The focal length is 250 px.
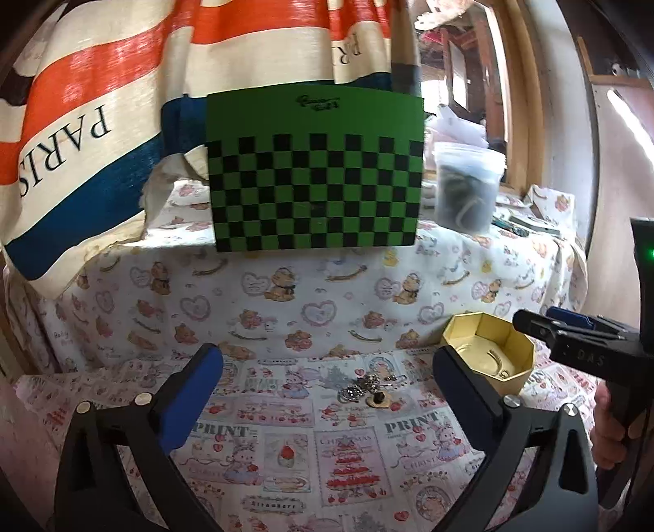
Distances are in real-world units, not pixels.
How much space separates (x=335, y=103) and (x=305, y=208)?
0.284 ft

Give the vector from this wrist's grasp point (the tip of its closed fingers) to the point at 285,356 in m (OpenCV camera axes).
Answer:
(-0.045, 0.061, 0.145)

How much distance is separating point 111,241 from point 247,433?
0.254 metres

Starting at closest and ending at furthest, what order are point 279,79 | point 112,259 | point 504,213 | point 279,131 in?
1. point 279,131
2. point 112,259
3. point 279,79
4. point 504,213

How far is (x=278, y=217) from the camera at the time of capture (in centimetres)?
19.1

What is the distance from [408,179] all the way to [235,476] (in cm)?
27.7

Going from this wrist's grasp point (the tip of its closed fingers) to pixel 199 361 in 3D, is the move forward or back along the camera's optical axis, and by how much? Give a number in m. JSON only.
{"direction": "back", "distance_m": 0.044}

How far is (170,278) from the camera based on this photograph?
22.3cm

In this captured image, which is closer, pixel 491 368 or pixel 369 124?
pixel 369 124

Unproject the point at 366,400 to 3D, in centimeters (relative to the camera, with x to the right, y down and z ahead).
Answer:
(4.0, 12.6, 22.4)

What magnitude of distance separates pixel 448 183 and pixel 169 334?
37.2 cm

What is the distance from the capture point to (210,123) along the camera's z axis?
150 millimetres

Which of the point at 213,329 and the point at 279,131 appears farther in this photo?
the point at 213,329

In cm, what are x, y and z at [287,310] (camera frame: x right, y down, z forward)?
(-3.8, 3.8, 25.3)

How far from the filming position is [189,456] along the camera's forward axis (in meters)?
0.147

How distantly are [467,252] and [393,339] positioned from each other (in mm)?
135

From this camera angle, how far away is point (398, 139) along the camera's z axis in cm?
17.2

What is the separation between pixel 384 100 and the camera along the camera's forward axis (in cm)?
15.6

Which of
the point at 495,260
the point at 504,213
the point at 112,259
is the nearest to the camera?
the point at 112,259

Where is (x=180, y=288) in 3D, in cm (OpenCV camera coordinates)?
(-14.9, 1.5, 22.8)

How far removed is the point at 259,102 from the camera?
148 millimetres

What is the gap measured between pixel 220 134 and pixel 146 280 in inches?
6.74

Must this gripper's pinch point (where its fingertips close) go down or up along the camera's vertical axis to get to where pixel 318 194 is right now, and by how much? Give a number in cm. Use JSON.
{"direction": "up", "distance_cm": 9.5}

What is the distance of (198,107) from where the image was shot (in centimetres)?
21.1

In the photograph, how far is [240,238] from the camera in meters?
0.195

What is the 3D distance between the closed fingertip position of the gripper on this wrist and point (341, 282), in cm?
12.1
